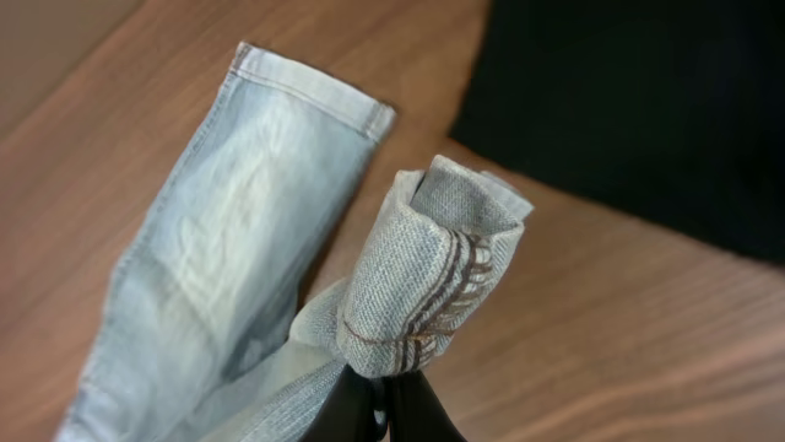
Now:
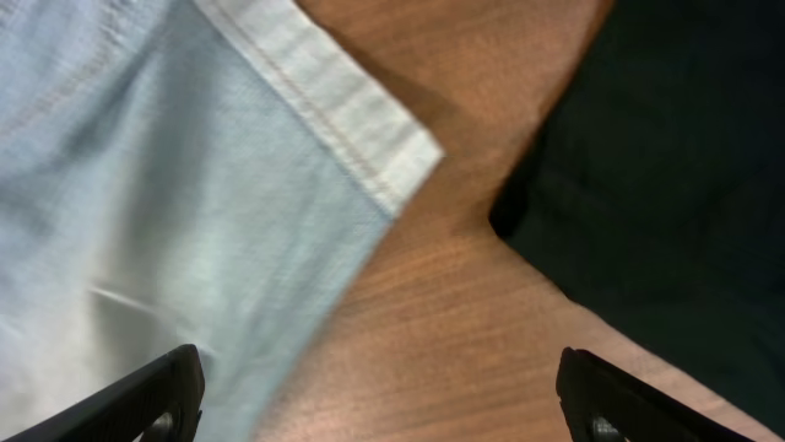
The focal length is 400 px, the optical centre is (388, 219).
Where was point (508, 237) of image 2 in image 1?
[462, 143]
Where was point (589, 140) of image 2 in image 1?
[494, 81]
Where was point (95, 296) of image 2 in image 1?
[263, 226]
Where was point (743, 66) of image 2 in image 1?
[567, 22]
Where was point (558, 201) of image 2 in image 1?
[485, 117]
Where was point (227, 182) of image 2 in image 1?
[320, 152]
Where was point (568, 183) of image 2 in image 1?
[488, 106]
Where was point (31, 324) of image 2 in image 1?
[235, 247]
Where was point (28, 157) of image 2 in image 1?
[236, 163]
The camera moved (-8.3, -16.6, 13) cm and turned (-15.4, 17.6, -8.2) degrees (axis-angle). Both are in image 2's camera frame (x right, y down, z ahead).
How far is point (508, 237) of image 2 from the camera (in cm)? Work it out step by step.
In image 1: (462, 143)
Lens distortion: small
Without the rotation = (462, 143) rotated by (15.4, -17.6, 8.2) degrees = (358, 28)
Disparity in y = 28 - 237 = -209 px
Pixels from centre = 28 - 219 = -191 px
Depth = (focal length · move down - pixels from centre · move ahead) / disparity = (400 · (-16.6) - (-191) · 13) / (-209) = (-6640 - (-2483)) / (-209) = -4157 / (-209) = 19.9 cm
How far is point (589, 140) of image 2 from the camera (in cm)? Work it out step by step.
In image 1: (494, 81)
Lens distortion: small
Without the rotation = (494, 81) rotated by (15.4, -17.6, 8.2) degrees = (402, -36)
Disparity in x = 402 - 589 = -187 px
Pixels from centre = 402 - 388 = 14 px
Depth = (focal length · move right - pixels from centre · move ahead) / disparity = (400 · (-8.3) - 14 · 13) / (-187) = (-3320 - 182) / (-187) = -3502 / (-187) = 18.7 cm
